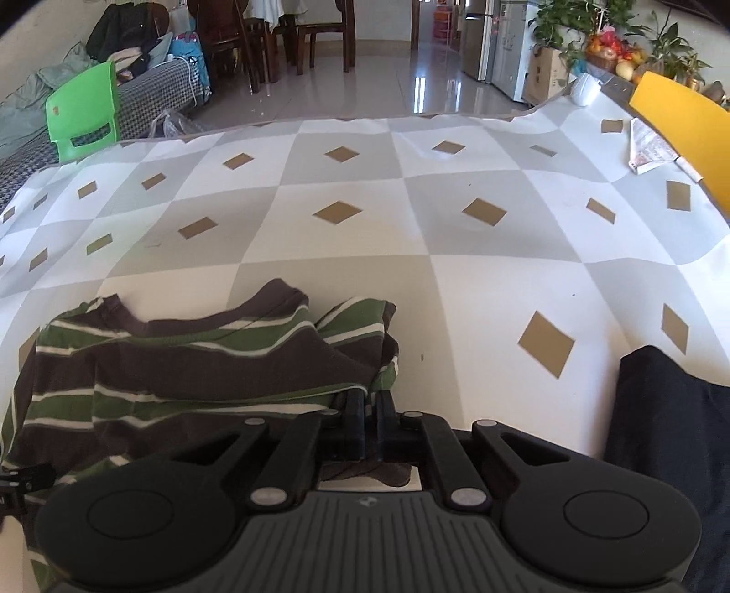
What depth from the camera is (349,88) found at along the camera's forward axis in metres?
1.752

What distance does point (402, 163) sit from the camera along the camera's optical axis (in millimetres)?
451

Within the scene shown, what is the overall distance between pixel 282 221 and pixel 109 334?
212mm

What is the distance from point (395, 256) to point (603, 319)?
19.6 centimetres

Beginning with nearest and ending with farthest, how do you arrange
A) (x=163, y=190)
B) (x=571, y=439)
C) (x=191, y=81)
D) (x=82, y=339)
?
(x=571, y=439)
(x=82, y=339)
(x=163, y=190)
(x=191, y=81)

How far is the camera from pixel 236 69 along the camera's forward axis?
2213 mm

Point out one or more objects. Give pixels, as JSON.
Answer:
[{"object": "striped shirt", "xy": [183, 365]}, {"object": "dark garment", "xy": [675, 411]}]

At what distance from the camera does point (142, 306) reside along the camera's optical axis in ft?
0.847

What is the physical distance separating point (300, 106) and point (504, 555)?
1.878 metres

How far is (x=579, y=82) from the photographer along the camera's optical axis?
44.4 centimetres

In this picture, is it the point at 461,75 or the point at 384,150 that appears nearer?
the point at 384,150

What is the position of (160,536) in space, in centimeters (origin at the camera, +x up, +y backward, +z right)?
(-3.6, -4.0, -3.4)

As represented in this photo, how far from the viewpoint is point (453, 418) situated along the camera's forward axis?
0.639 feet

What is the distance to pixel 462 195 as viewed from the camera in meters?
0.381

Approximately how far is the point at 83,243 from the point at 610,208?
0.751 meters

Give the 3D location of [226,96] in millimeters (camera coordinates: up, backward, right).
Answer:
(1400, -1696, -892)

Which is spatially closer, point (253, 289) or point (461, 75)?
point (253, 289)

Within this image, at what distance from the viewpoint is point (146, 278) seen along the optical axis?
0.281 meters
